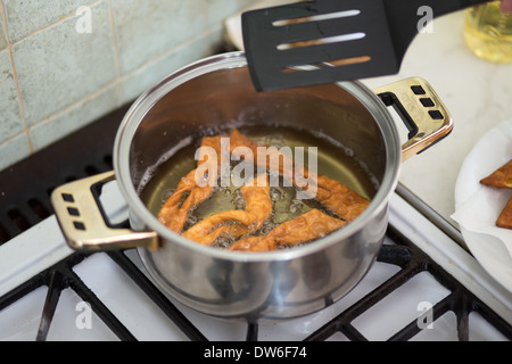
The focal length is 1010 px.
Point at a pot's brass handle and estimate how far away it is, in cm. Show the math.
Pixel: (93, 218)
Edges: (54, 190), (155, 249)
Span in pixels = √((155 − 54)² + (249 − 190)²) = 117 px
Actual span ≈ 8.2 cm
Distance = focal length × actual span ÷ span in pixels = 1010 × 8.2 ÷ 117 = 70.8 cm
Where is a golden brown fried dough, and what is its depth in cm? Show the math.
Pixel: (323, 183)
Edges: (230, 134), (363, 211)
Span in pixels = √((363 − 230)² + (211 − 134)²) = 154 px
Actual span ≈ 12.6 cm
Distance = focal length × actual span ÷ span in pixels = 1010 × 12.6 ÷ 154 = 82.6 cm
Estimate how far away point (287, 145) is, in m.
0.900
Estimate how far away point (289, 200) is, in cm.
84.1
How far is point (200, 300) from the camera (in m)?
0.742
